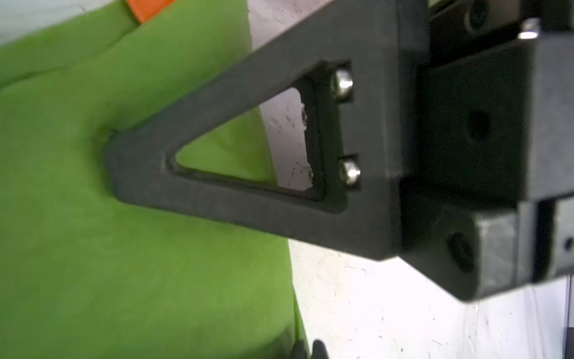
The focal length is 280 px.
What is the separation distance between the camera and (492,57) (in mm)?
50

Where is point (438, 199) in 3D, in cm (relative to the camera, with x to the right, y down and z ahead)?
(3.5, 0.4, 6.0)

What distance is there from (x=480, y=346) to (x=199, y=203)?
0.748 feet

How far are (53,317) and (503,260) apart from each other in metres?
0.098

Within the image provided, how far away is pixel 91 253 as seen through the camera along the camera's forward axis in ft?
0.238

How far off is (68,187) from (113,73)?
0.118 feet

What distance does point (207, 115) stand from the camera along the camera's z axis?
0.241ft

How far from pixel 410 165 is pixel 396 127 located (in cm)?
1.0

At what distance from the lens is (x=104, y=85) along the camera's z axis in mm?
88

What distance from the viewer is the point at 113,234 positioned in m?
0.077

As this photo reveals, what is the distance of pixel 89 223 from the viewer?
7.4cm

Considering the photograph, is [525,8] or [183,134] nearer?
[525,8]

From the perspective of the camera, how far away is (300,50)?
69 mm

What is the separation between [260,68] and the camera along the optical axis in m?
0.071

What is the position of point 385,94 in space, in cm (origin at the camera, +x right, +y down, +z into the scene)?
(2.4, -1.9, 6.7)

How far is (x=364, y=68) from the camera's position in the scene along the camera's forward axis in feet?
0.218

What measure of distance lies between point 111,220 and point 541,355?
0.393 metres

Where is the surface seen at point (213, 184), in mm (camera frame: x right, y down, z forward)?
(-19, 1, 77)

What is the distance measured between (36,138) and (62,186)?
0.039 ft

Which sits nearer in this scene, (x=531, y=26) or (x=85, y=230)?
(x=531, y=26)
